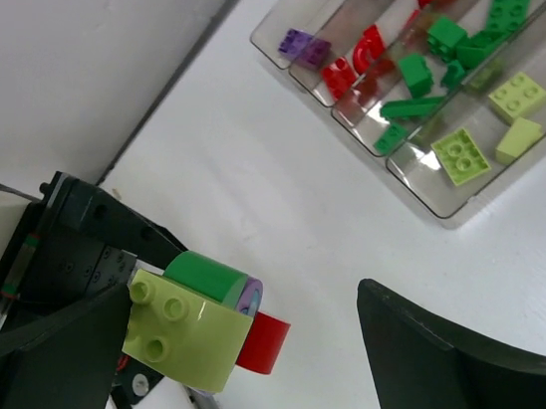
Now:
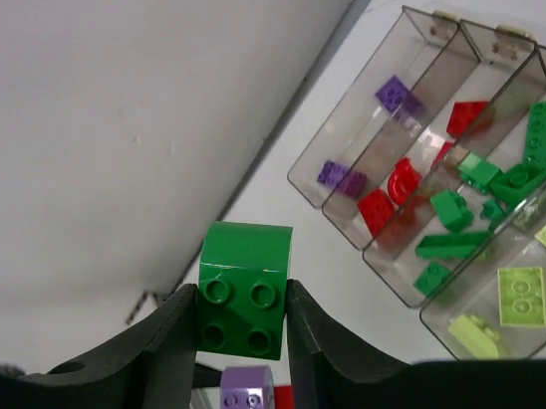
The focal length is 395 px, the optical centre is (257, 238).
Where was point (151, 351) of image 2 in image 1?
on the gripper
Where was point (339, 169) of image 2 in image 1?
[303, 37]
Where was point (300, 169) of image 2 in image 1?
[263, 33]
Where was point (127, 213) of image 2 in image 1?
[52, 76]
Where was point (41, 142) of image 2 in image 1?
out of view
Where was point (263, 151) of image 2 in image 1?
[209, 30]
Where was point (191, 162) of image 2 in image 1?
[131, 27]
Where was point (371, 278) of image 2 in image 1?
[328, 145]
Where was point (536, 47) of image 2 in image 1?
out of view
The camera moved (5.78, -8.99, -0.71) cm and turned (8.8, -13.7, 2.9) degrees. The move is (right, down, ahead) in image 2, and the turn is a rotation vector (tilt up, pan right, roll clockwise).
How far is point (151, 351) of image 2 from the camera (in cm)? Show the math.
Same point in image 1: it moves with the camera, so can't triangulate
Depth by eye: about 8.2 cm
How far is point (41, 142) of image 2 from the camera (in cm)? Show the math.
Same point in image 1: out of view, so can't triangulate
Depth by eye: about 53.6 cm
